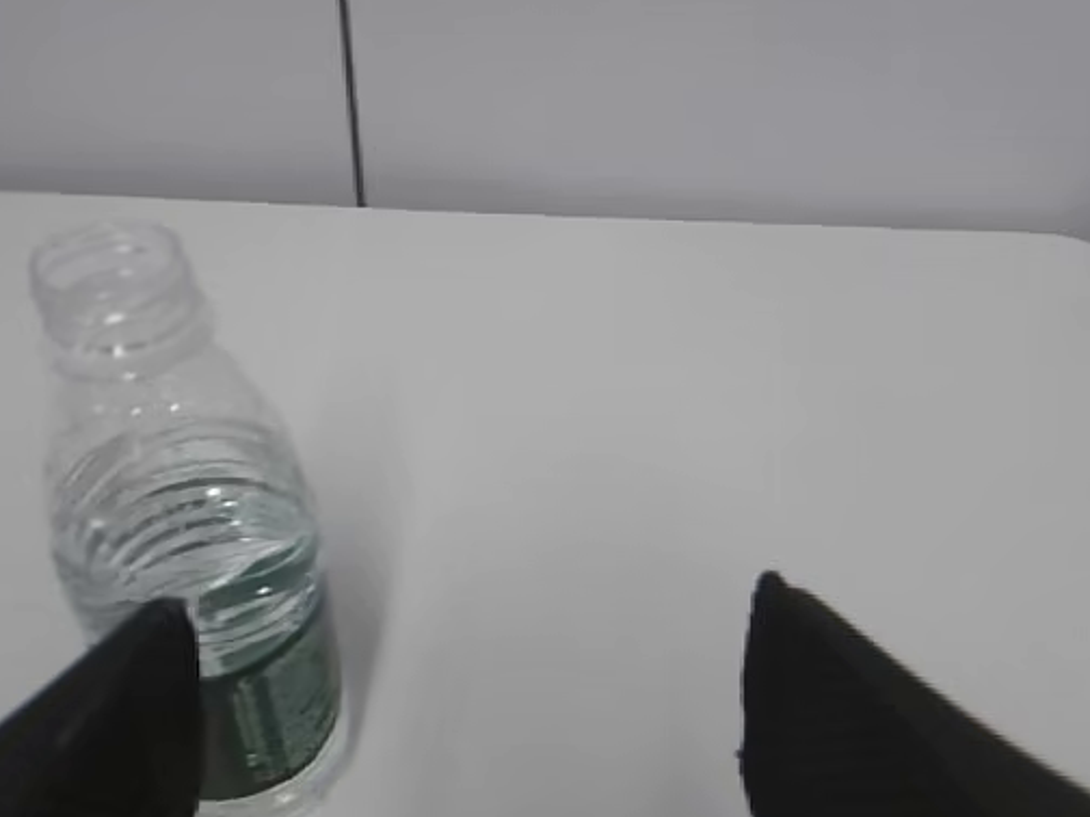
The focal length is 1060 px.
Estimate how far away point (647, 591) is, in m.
0.36
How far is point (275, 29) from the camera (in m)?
0.51
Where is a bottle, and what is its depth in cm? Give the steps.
Position in the image: (154, 448)
Edge pixels: (56, 571), (302, 475)
Size in pixels = sqrt((302 - 56)**2 + (571 - 475)**2) = 264 px
Actual size ~ 5.7 cm
Depth = focal length * actual size / size in pixels = 1060 * 5.7 / 264 = 22.9 cm
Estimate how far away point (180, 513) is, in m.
0.23
